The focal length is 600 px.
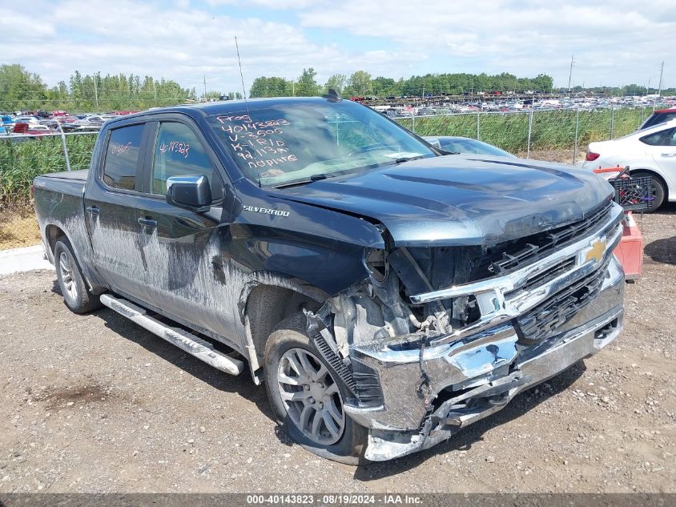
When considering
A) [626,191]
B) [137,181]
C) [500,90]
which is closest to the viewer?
[137,181]

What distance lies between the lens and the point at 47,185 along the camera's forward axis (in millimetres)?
6217

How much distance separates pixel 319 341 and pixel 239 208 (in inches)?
39.1

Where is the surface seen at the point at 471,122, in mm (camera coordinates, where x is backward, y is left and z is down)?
(-18247, -4059, -3998)

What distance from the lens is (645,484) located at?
9.86ft

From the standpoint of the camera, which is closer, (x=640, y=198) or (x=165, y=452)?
(x=165, y=452)

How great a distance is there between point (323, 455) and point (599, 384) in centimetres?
197

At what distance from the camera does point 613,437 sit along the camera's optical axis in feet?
11.3

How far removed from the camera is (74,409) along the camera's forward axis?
4376mm

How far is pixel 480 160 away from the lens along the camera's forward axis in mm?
4034

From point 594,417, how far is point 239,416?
2.27 meters

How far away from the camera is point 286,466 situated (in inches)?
135

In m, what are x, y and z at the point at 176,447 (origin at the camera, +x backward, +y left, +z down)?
(-3.75, 1.01, 1.21)

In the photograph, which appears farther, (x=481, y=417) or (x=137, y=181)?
(x=137, y=181)

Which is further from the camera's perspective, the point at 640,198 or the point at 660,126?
the point at 660,126

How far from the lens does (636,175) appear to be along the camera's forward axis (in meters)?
10.0

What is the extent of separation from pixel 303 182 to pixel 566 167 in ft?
5.55

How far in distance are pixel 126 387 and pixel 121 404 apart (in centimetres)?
29

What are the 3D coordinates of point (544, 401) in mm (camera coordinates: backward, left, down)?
(-3874, -1333, 957)

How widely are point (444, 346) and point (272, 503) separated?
1.28 meters

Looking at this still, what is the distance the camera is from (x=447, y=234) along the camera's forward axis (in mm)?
2701

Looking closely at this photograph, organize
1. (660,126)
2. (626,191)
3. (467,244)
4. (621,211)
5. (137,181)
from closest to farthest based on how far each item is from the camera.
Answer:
1. (467,244)
2. (621,211)
3. (137,181)
4. (626,191)
5. (660,126)

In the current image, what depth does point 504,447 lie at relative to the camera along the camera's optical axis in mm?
3433
